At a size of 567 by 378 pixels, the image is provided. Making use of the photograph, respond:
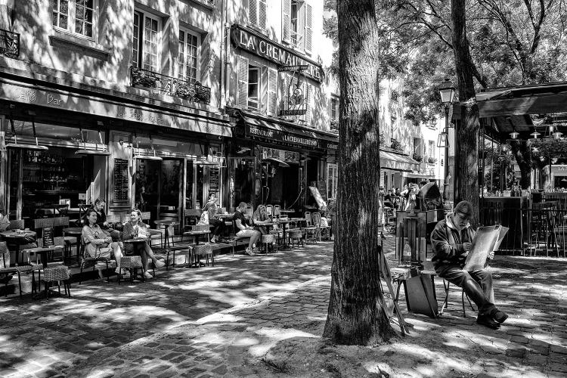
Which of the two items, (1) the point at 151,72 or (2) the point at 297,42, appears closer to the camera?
(1) the point at 151,72

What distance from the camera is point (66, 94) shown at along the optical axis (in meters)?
11.3

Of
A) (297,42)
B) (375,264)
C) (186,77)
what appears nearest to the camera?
(375,264)

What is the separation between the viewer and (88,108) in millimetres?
11898

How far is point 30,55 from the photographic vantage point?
11102 millimetres

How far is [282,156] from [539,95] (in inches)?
490

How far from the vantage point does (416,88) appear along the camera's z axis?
26219 millimetres

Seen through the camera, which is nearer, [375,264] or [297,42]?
[375,264]

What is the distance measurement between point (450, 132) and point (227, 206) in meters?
23.7

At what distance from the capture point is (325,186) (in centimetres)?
2475

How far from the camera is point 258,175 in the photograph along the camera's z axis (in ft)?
62.5

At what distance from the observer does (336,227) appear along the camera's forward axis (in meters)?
4.85

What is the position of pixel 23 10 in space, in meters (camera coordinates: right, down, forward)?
(-5.55, -3.80, 10.97)

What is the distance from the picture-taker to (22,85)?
1039 centimetres

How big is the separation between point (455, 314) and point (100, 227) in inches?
296

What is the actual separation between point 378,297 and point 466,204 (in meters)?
2.09

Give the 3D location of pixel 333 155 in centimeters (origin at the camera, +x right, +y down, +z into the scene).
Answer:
(257, -172, 2630)

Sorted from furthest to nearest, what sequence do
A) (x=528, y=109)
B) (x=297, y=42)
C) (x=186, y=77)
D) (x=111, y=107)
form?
1. (x=297, y=42)
2. (x=186, y=77)
3. (x=111, y=107)
4. (x=528, y=109)

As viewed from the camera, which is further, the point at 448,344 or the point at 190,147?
the point at 190,147

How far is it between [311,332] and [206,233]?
828 centimetres

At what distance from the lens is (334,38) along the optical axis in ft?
78.9

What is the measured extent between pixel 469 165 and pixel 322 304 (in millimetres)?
5047

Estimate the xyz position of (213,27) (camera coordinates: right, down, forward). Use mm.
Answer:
(-2345, -5412, 17219)
